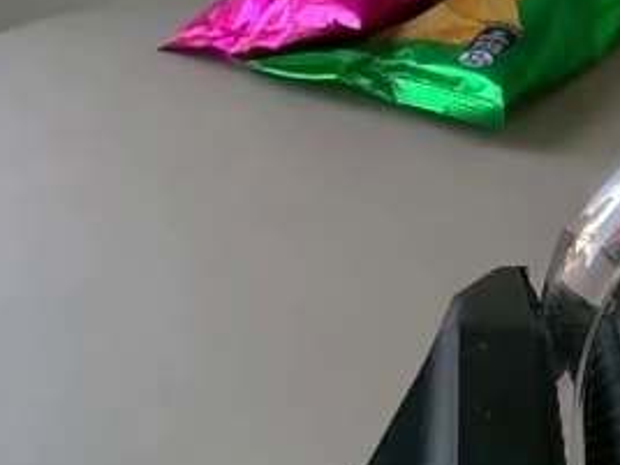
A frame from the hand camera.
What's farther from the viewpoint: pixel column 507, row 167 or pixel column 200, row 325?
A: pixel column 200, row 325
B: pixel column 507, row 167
B

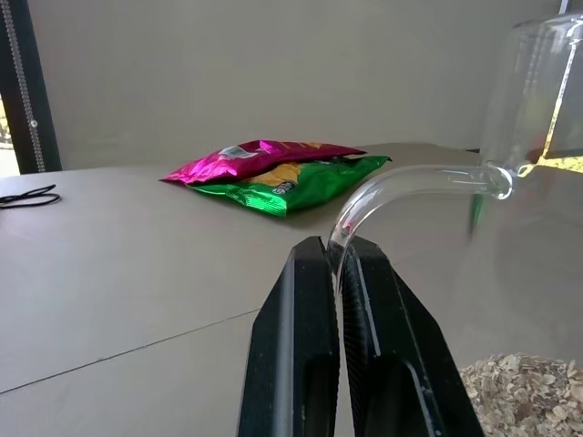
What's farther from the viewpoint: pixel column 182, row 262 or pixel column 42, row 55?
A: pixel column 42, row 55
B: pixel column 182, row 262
A

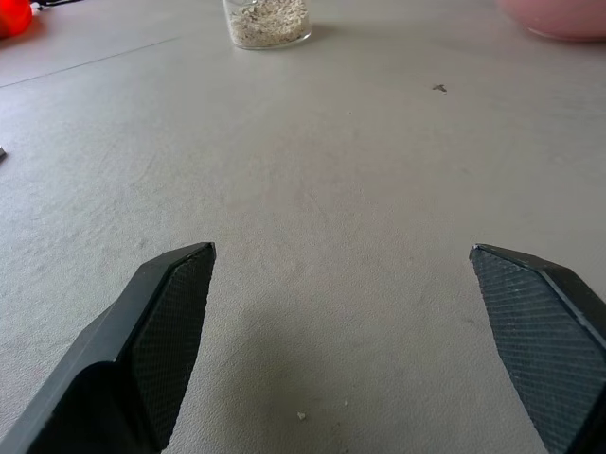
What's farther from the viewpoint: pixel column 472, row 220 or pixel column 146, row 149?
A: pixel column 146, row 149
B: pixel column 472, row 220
A

